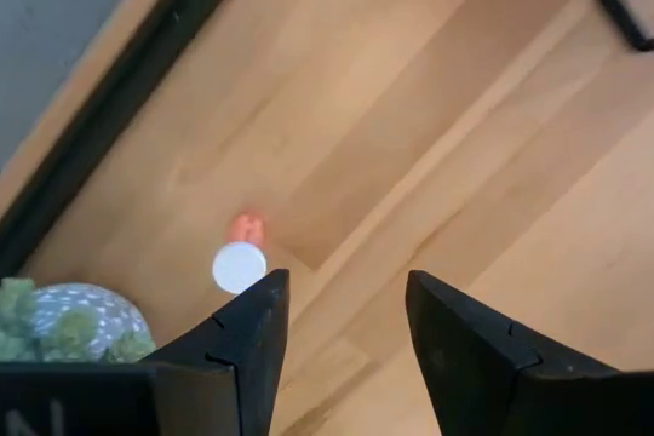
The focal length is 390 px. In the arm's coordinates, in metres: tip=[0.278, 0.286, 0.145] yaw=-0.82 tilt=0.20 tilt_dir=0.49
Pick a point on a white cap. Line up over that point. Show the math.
White cap: pixel (240, 267)
Where the gripper would land: (319, 217)
Gap right in the image ≈ -0.042 m
Gap up in the image ≈ -0.016 m
Image right, in the arm's axes = (cos(yaw), sin(yaw)) = (cos(-0.82), sin(-0.82)) = (0.682, -0.731)
Image up, in the arm's axes = (-sin(yaw), cos(yaw)) = (0.731, 0.682)
Move = gap right × image right + gap up × image up = -0.042 × (0.682, -0.731) + (-0.016) × (0.731, 0.682) = (-0.040, 0.020) m
Goal = tip + move = (0.278, 0.286) + (-0.040, 0.020) = (0.238, 0.306) m
Distance to move = √((-0.040)² + 0.020²) = 0.045 m
Lined up already (within 0.02 m)? 0.045 ≥ 0.02, so no
